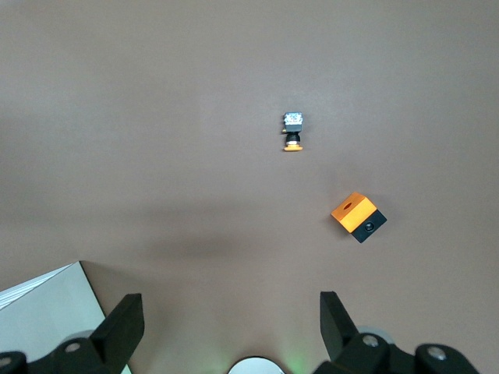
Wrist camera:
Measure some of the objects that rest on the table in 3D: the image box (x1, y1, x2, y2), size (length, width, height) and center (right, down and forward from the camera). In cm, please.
orange and black block: [331, 192, 387, 243]; [7.4, 7.2, 7.5]; [22.2, 5.8, 62.9] cm

